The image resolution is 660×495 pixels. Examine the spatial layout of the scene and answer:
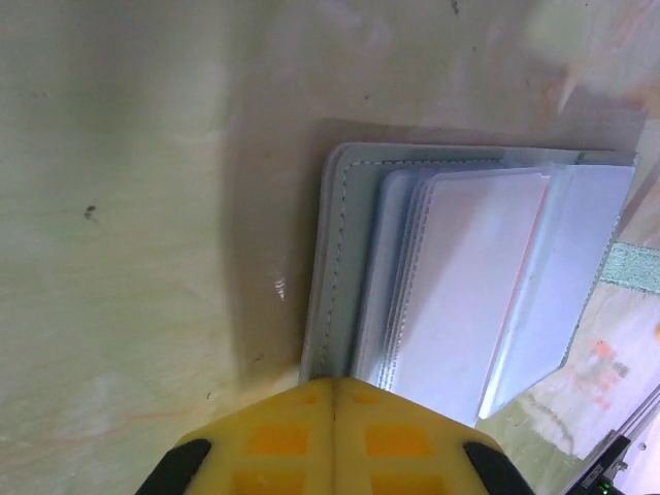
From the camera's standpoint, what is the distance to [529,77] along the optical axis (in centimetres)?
10.8

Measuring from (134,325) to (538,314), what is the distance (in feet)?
0.451

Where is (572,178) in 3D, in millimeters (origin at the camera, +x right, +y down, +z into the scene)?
(77, -22, 128)

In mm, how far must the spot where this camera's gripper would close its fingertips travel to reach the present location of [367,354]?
9

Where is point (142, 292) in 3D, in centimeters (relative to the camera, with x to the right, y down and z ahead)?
(-3.0, 0.7, 6.4)

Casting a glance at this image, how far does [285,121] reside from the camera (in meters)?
0.069

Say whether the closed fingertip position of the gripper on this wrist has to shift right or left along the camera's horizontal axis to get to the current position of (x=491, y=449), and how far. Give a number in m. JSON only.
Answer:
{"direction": "right", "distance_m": 0.024}

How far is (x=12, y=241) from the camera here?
52 millimetres

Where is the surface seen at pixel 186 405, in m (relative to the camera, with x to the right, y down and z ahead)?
(-0.028, 0.030, 0.077)

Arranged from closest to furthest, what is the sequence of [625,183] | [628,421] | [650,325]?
[625,183]
[650,325]
[628,421]

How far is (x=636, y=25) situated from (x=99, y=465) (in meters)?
0.192

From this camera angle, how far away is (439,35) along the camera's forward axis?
83mm

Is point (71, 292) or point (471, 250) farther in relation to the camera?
point (471, 250)

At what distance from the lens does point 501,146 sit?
0.109m

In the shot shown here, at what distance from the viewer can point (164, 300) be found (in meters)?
0.067

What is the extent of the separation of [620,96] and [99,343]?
0.178 metres

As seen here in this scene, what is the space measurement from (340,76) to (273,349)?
0.182ft

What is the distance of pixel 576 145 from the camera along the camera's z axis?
0.138 meters

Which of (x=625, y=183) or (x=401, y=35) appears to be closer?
(x=401, y=35)

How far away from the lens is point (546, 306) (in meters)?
0.150

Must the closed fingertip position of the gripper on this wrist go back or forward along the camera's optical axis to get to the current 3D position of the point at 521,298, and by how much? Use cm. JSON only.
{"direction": "forward", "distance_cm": 3.9}

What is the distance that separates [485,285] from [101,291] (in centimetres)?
9.4

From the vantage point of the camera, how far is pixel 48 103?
0.161ft

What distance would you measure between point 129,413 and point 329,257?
4.5 centimetres

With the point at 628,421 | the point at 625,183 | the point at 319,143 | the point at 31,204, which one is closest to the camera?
the point at 31,204

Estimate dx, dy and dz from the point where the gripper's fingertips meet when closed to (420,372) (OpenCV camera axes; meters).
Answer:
(0.023, 0.004, 0.013)

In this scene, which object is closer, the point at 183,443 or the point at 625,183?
the point at 183,443
